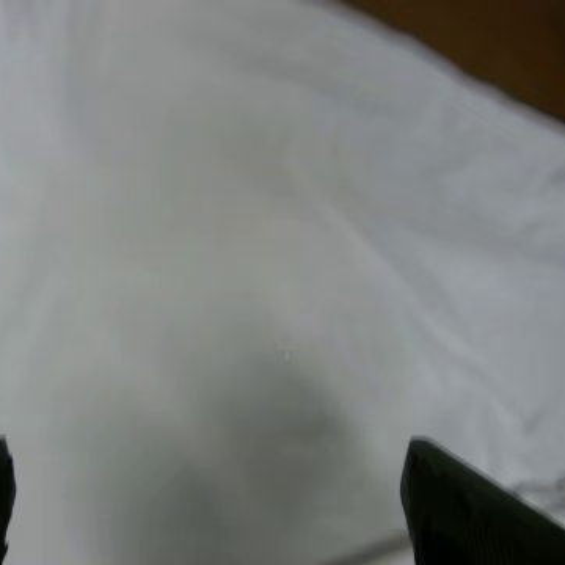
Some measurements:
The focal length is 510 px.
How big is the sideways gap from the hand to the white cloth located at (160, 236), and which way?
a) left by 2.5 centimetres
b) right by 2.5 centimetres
a
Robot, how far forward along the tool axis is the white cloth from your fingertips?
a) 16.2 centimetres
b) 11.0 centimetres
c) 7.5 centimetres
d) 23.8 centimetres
a
